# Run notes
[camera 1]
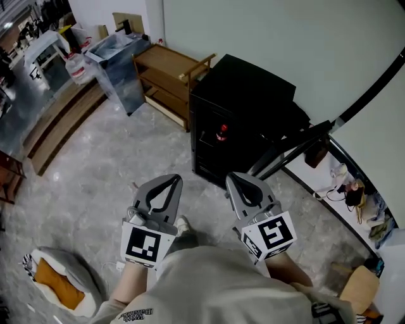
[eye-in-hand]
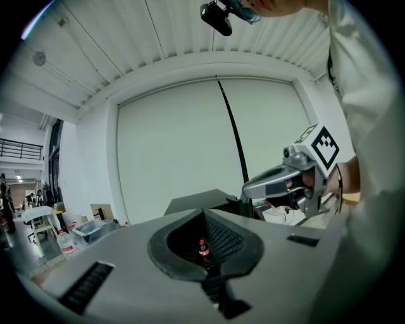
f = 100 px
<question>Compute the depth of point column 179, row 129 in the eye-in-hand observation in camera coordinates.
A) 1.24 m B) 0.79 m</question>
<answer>A</answer>
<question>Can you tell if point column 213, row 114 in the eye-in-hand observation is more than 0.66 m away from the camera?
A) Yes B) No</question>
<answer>A</answer>
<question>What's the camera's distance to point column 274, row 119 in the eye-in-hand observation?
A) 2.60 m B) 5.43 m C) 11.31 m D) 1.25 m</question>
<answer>D</answer>
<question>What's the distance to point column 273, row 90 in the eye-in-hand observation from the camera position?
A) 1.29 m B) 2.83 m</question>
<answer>A</answer>
